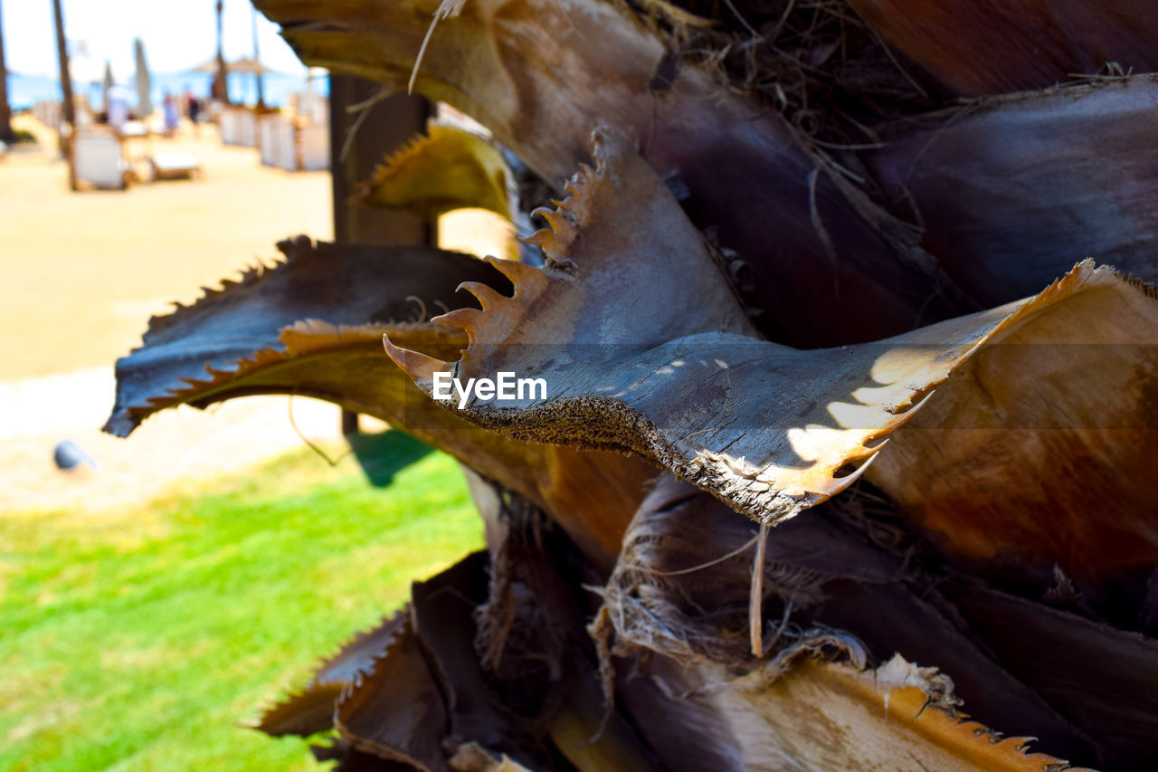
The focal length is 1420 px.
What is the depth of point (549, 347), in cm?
107.9
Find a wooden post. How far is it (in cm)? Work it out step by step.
Pixel: (362, 165)
Edge pixels: (355, 429), (368, 81)
Span in pixels = sqrt((368 - 355)^2 + (429 - 81)^2) = 348 px
Physical span: about 75.0 cm
Distance from the camera = focal length * physical span / span in pixels = 1420 * 75.0 / 348 = 306.0 cm
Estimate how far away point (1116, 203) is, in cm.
116.4
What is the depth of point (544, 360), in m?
1.068
